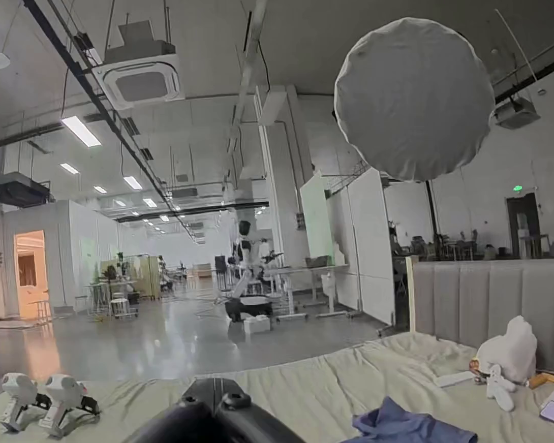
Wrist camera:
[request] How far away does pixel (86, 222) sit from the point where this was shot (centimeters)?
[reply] about 657.6 centimeters
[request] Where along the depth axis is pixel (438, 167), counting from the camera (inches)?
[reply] about 55.9 inches
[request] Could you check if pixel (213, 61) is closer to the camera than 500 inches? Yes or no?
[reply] yes
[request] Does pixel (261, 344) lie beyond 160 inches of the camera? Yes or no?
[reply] no
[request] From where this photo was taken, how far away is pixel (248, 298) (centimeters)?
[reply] about 427.7 centimeters
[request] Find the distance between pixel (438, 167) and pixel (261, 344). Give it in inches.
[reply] about 100.5 inches
